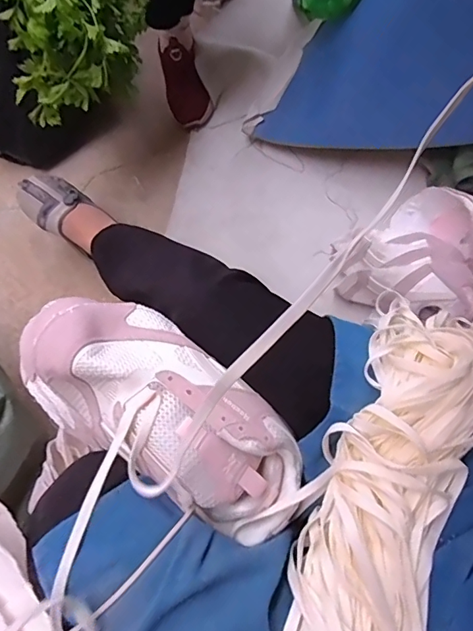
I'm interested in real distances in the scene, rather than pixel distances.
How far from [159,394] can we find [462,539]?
236 millimetres

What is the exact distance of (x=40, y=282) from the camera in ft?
2.668

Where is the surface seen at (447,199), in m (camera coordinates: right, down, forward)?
(0.371, -0.203, 0.784)

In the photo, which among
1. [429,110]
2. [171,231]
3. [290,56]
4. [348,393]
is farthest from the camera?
[290,56]

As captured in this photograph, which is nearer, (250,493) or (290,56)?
(250,493)

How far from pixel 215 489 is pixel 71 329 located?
0.163m

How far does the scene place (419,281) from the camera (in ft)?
2.117

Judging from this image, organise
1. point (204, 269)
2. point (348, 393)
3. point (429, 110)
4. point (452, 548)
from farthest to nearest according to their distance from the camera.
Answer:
point (429, 110) > point (204, 269) > point (348, 393) > point (452, 548)

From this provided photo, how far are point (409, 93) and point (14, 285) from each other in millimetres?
733

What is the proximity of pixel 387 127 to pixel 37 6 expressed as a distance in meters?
0.564

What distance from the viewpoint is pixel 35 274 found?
2.698ft

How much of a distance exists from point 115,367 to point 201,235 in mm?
530

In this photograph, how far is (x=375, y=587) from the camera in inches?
12.58

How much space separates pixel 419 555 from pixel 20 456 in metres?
0.468

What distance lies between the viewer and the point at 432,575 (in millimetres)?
323

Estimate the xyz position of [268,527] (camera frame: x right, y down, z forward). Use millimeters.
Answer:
(28, 170, 397)

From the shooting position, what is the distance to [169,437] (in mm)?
366

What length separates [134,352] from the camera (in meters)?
0.385

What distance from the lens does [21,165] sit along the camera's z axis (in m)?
0.893

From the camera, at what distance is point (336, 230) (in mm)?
859

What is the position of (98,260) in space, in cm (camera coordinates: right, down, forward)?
(-20.9, -8.7, 73.7)

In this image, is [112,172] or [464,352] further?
[112,172]

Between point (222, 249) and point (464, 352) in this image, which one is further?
point (222, 249)
